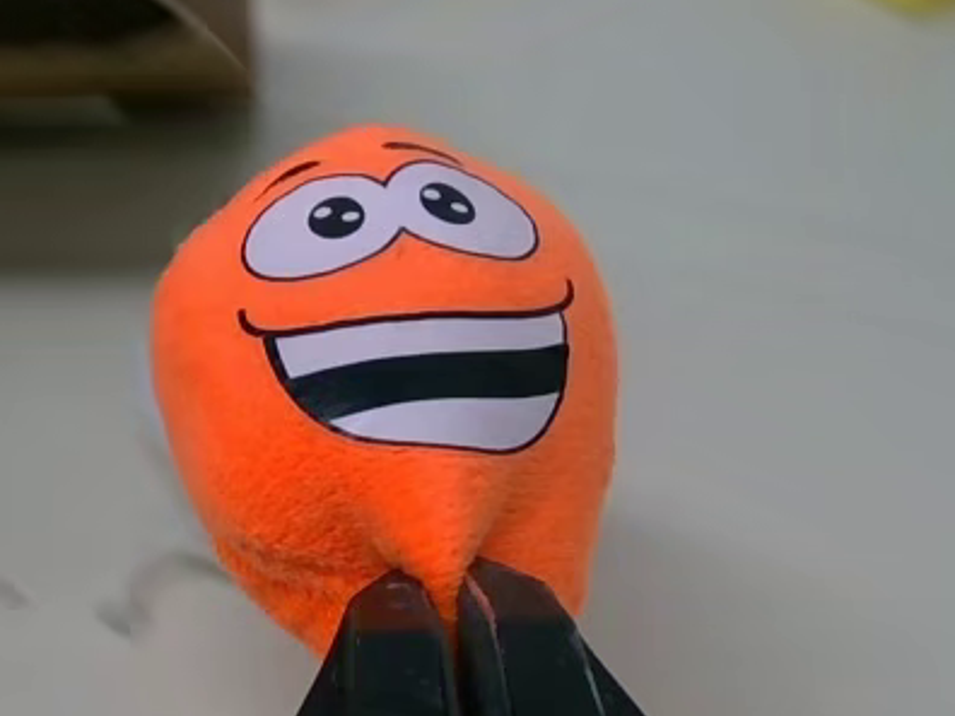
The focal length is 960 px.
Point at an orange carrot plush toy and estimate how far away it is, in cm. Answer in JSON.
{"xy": [387, 355], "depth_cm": 11.1}
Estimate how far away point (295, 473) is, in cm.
10.9
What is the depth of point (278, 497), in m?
0.110
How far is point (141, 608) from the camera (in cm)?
19.6
